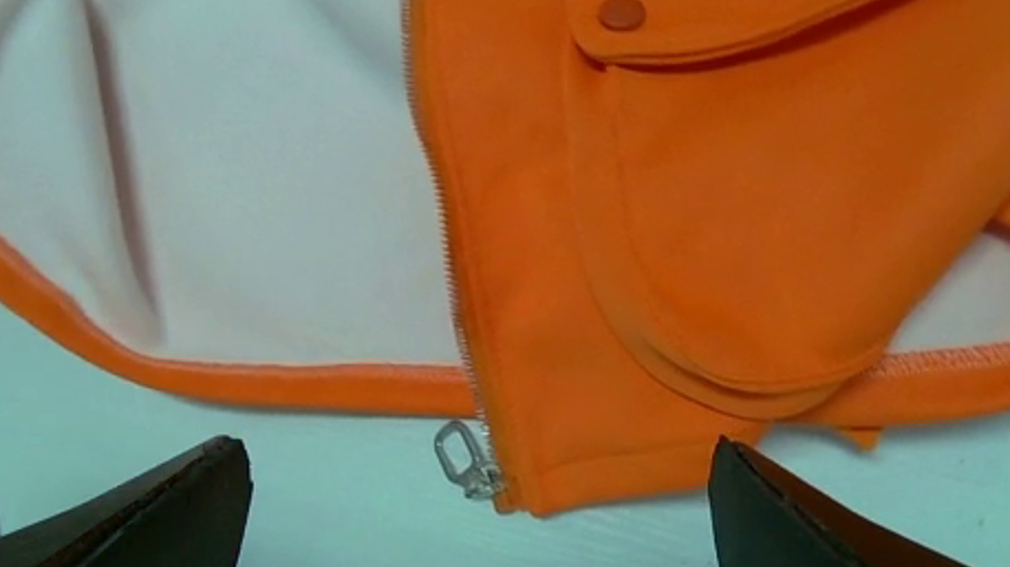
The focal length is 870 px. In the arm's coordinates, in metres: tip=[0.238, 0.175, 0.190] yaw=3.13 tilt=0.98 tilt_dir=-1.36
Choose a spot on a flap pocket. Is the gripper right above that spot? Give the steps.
Flap pocket: at (823, 89)
Going straight down, the gripper lands at: (638, 439)
Offset right in the picture ≈ 0.061 m
Offset up in the picture ≈ 0.107 m
Picture right, in the arm's axes = (cos(yaw), sin(yaw)) = (cos(3.13), sin(3.13)) = (-1.000, 0.012)
Picture up, in the arm's axes = (-sin(yaw), cos(yaw)) = (-0.012, -1.000)
Move = offset right × picture right + offset up × picture up = 0.061 × (-1.000, 0.012) + 0.107 × (-0.012, -1.000) = (-0.062, -0.106) m
Target = tip + move = (0.238, 0.175) + (-0.062, -0.106) = (0.176, 0.069) m
Length of the move = √((-0.062)² + (-0.106)²) = 0.123 m
Lined up (within 0.02 m)? 0.123 ≥ 0.02, so no
